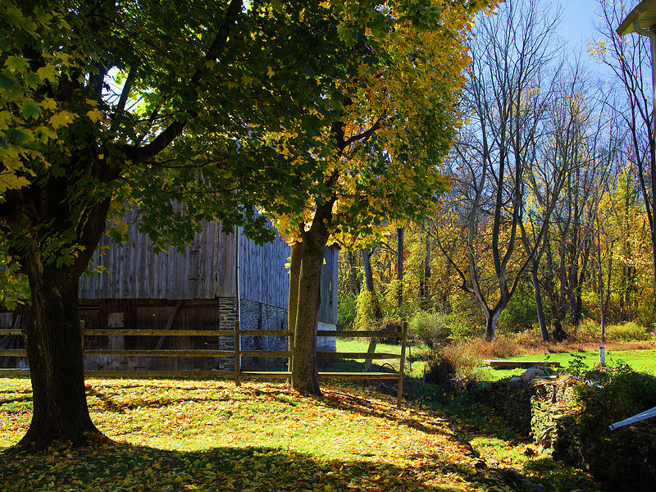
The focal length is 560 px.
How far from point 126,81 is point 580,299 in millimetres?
29145

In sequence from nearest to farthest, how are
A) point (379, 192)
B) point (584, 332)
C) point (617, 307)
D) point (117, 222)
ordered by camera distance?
point (117, 222) → point (379, 192) → point (584, 332) → point (617, 307)

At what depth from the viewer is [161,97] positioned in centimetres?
774

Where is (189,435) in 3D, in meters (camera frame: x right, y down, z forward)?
(-2.22, 3.02, 8.93)

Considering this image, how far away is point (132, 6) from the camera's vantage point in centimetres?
807

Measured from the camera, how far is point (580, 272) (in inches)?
1293

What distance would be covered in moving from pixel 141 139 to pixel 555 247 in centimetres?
3631

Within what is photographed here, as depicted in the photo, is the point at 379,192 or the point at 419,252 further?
the point at 419,252

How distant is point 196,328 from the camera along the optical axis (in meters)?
17.9

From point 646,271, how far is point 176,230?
33.1 m

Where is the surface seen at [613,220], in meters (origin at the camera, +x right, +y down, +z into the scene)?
(18.45, -1.67, 36.10)

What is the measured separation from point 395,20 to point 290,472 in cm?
668

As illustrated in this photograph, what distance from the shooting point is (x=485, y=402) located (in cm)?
1380

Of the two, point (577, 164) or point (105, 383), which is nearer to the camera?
point (105, 383)

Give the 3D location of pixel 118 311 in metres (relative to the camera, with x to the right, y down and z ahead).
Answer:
(-6.87, 2.14, 18.38)

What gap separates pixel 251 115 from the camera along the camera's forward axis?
23.7 feet

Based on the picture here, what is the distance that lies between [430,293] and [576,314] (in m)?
11.5

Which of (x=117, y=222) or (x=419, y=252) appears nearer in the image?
(x=117, y=222)

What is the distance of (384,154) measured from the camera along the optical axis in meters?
11.5

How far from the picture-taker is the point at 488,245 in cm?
3788

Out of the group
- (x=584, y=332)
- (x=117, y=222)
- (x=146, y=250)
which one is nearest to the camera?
(x=117, y=222)

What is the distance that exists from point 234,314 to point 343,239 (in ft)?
19.3

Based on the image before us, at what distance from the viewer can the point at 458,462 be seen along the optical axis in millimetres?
7854
